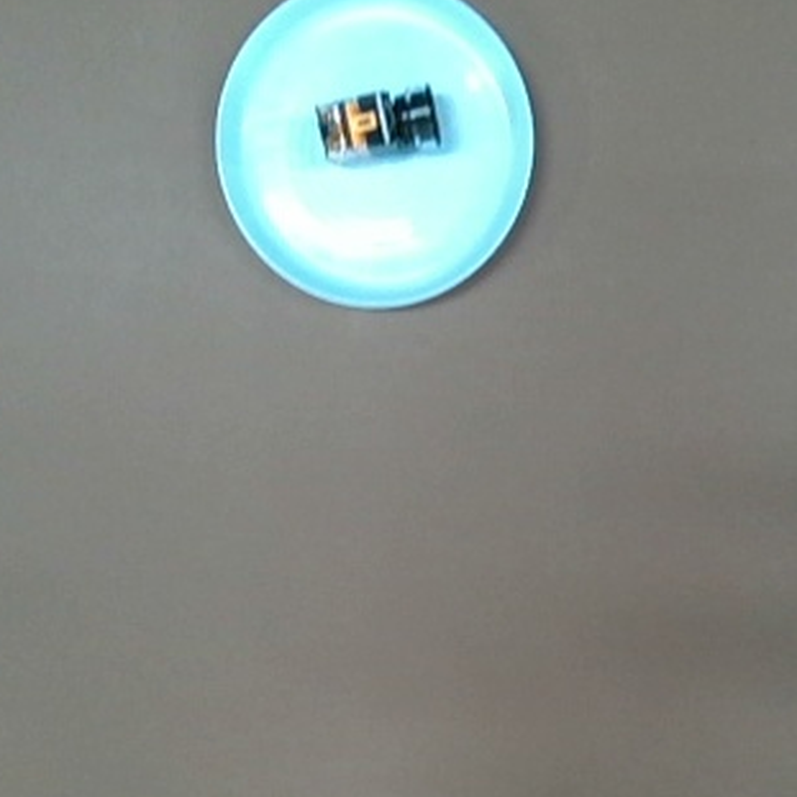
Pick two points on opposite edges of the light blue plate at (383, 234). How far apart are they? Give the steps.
True size ≈ 18.3 cm
Opposite edges: (216, 140), (531, 140)
Size in pixels = 531 − 216 = 315 px
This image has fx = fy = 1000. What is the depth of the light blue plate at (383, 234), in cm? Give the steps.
Distance from the camera = focal length × true size ÷ size in pixels = 1000 × 18.3 ÷ 315 = 58.1 cm
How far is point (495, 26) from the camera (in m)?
0.58
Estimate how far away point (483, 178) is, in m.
0.58
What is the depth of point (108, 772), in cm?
66.4
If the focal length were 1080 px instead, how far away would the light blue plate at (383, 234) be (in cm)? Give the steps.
Distance from the camera = focal length × true size ÷ size in pixels = 1080 × 18.3 ÷ 315 = 62.7 cm
